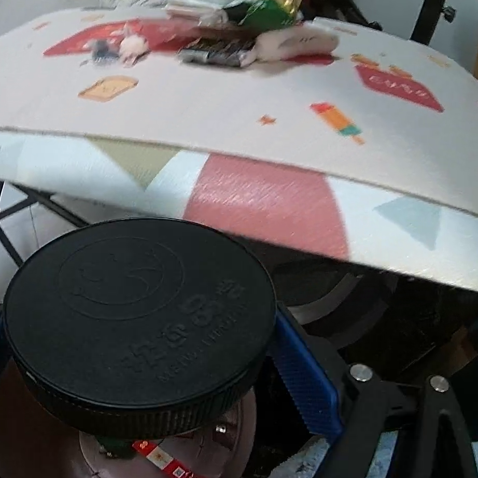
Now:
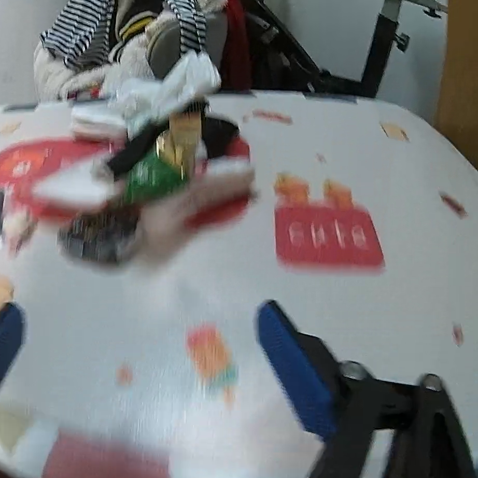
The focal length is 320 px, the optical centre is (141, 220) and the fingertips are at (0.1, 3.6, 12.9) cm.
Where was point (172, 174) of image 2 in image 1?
[284, 12]
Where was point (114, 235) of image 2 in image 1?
[234, 51]
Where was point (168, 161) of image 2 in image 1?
[280, 4]
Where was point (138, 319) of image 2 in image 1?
[267, 95]
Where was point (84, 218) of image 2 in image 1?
[203, 42]
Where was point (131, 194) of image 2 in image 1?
[251, 19]
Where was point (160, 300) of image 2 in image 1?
[283, 88]
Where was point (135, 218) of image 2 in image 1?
[251, 43]
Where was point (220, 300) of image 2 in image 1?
[330, 94]
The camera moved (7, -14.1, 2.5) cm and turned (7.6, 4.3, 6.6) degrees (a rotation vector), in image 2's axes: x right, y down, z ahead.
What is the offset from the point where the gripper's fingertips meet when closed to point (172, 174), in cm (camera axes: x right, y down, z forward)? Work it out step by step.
Match in image 1: (284, 12)
Lens distortion: too large to triangulate
Depth by eye ≈ 23.8 cm
Right of the camera = (x - centre x) · depth / focal length = (172 - 141) · 23.8 / 320 = 2.3 cm
Down from the camera = (y - centre y) · depth / focal length = (174 - 220) · 23.8 / 320 = -3.4 cm
From the fingertips = (right, down, depth) - fingertips = (2.3, -3.4, 23.8) - (0.1, 3.6, 12.9) = (2.2, -7.0, 10.9) cm
Between the fingers? no
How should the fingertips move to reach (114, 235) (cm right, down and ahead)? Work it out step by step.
Match in image 1: (234, 51)
Lens distortion: too large to triangulate
Depth by eye ≈ 25.5 cm
Right of the camera = (x - centre x) · depth / focal length = (114 - 141) · 25.5 / 320 = -2.2 cm
Down from the camera = (y - centre y) · depth / focal length = (235 - 220) · 25.5 / 320 = 1.2 cm
From the fingertips = (right, down, depth) - fingertips = (-2.2, 1.2, 25.5) - (0.1, 3.6, 12.9) = (-2.3, -2.4, 12.6) cm
Between the fingers? no
